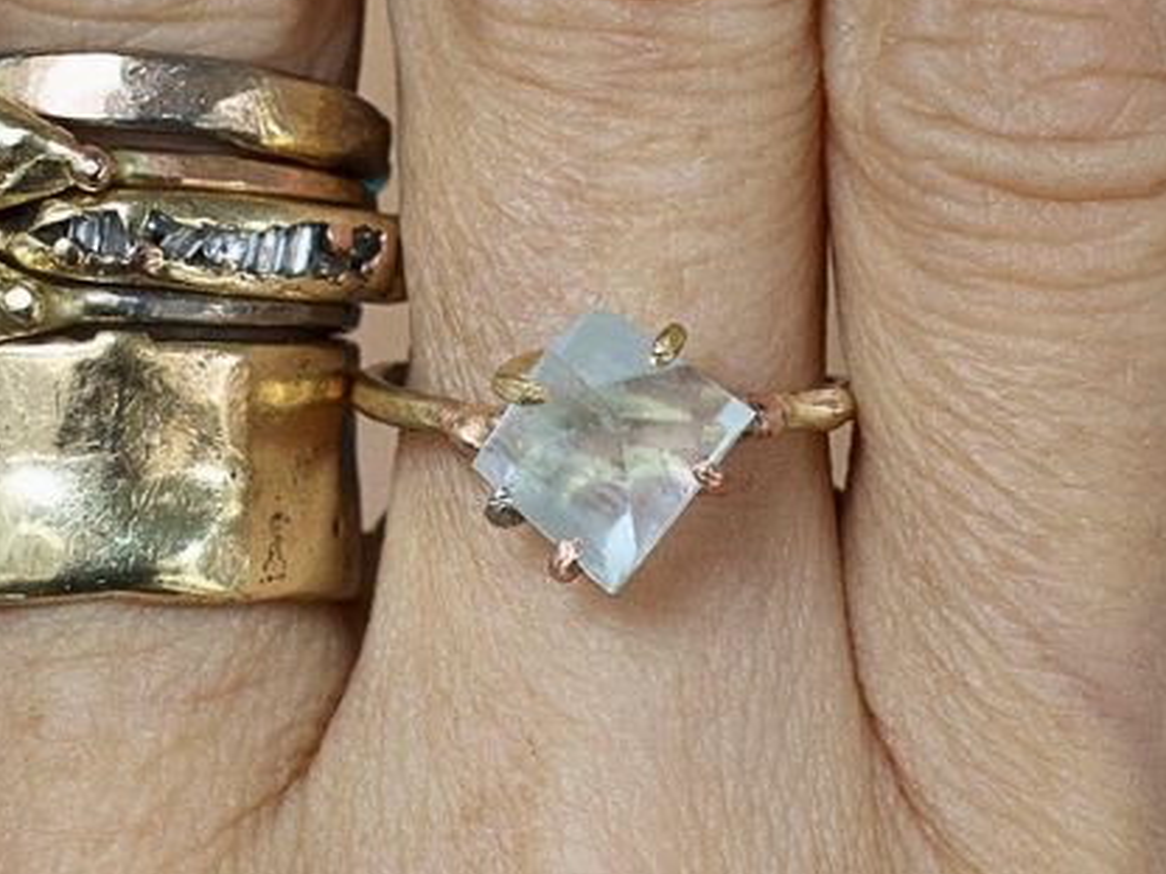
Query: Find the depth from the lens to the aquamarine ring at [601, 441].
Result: 7in.
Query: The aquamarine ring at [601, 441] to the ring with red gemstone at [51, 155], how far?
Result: 1in.
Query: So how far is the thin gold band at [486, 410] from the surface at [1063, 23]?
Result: 1in.
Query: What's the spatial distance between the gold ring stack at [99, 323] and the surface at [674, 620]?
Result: 1in.
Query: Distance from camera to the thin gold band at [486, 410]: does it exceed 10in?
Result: No.
